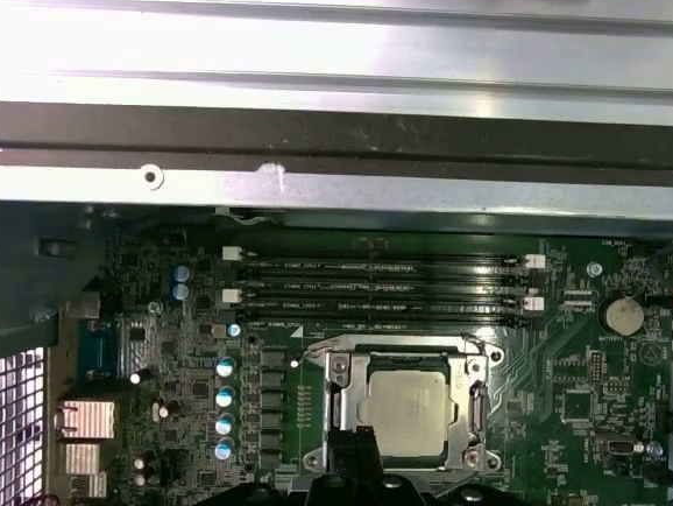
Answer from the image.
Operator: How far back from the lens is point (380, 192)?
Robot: about 8.9 centimetres
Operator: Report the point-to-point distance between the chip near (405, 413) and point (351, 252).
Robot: about 8.5 centimetres
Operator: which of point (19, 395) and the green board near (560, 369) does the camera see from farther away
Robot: the green board near (560, 369)
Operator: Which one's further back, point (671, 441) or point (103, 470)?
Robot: point (671, 441)
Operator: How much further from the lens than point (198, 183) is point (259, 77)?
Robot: about 17.6 centimetres
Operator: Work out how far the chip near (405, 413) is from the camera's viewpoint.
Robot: about 22.9 centimetres
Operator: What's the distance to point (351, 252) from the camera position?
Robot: about 23.7 centimetres
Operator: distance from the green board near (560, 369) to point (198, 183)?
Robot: about 22.4 centimetres
